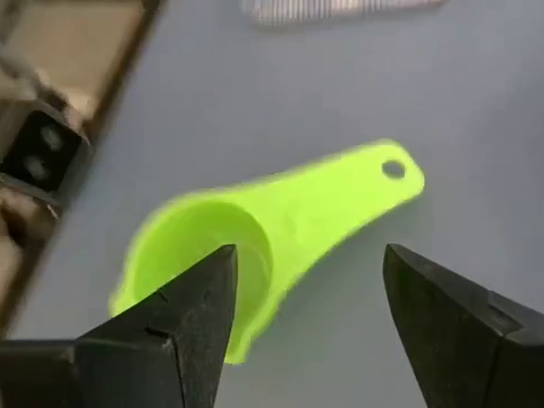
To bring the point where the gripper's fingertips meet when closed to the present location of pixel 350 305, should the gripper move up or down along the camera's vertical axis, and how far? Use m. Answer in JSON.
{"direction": "down", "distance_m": 0.026}

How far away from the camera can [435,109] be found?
0.182 m

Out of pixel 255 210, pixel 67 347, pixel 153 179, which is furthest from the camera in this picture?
pixel 153 179

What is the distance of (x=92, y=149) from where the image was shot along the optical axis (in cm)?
23.3

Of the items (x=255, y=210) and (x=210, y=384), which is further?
(x=255, y=210)

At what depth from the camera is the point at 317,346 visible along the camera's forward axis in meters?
0.159

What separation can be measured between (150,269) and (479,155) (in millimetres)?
158

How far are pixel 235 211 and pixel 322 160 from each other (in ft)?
0.191

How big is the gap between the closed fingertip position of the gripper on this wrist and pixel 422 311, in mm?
34

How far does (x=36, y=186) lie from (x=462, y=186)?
0.696ft

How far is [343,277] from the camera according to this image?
0.545 ft

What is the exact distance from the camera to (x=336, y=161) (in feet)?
0.515

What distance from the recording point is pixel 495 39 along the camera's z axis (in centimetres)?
18.6

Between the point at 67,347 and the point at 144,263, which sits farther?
the point at 144,263

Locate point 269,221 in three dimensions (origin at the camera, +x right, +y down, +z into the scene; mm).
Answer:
(-1, 7, 148)

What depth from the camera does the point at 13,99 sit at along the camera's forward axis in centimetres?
19.1

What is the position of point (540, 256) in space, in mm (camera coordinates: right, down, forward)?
(111, 22, 147)

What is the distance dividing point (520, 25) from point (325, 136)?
0.380ft

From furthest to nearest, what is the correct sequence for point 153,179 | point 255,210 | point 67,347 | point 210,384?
point 153,179
point 255,210
point 210,384
point 67,347

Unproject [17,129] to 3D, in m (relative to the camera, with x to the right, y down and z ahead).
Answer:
(-0.127, -0.037, 0.187)

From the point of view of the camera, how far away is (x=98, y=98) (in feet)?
0.805

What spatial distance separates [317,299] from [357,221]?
0.045 meters

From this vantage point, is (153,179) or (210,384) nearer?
(210,384)

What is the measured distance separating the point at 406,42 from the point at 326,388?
180 millimetres

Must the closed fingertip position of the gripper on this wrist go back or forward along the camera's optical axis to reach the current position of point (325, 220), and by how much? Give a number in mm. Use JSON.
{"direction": "forward", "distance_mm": 34}

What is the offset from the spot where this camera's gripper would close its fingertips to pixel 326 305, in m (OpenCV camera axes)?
(0.010, 0.026, 0.055)

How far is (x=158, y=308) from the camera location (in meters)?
0.069
